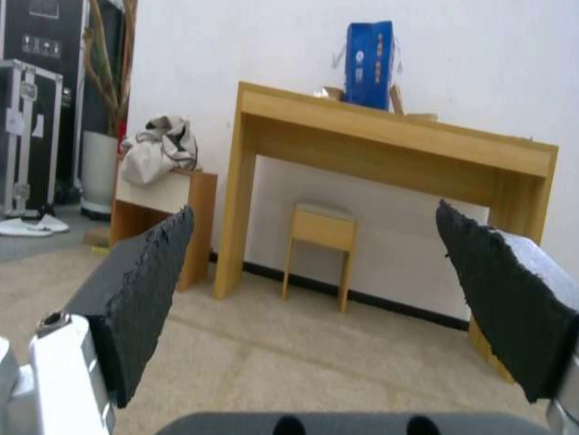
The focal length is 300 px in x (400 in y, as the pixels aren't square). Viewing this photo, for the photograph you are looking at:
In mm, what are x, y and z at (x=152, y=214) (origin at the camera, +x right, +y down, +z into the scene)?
(-783, -14, 1715)

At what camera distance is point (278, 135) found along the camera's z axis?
172.3 centimetres

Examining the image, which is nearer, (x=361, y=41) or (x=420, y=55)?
(x=361, y=41)

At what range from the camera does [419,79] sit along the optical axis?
1693 millimetres

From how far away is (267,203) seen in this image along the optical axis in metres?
1.884

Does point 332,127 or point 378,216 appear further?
point 378,216

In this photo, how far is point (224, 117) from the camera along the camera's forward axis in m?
1.902

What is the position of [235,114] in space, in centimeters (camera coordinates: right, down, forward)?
(-25.5, -36.9, 142.4)

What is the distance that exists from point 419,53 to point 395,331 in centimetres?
116.4

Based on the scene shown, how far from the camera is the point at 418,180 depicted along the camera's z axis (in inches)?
65.14

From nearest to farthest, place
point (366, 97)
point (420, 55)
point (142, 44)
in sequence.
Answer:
point (366, 97)
point (420, 55)
point (142, 44)

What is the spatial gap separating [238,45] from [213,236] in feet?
2.958

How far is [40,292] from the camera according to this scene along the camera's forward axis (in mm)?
1174

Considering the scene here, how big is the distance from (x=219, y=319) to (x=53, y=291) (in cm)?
65.7

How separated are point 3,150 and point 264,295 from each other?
1.773 meters

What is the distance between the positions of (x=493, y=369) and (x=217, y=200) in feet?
5.342

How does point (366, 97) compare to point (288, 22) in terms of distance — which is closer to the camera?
point (366, 97)

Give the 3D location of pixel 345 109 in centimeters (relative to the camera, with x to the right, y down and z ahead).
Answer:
(26.0, -37.3, 137.9)

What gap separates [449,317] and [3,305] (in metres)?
2.058

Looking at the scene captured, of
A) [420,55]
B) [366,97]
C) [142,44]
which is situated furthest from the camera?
[142,44]

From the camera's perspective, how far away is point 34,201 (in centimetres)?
194.4

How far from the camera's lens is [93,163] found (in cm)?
218.6

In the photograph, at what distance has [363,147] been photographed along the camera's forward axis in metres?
1.654
